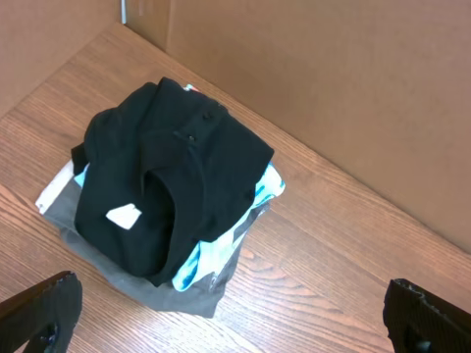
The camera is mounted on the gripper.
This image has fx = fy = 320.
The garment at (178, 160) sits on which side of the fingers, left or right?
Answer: Left, I think.
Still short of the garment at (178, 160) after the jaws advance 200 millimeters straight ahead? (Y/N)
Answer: Y.
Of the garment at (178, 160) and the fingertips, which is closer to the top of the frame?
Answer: The garment at (178, 160) is closer to the top edge than the fingertips.
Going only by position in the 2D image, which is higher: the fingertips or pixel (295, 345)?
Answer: In the 2D image, the fingertips appear higher than pixel (295, 345).
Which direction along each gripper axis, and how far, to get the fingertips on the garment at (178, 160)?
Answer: The gripper should go 61 millimeters left, 63 millimeters down and 247 millimeters forward.
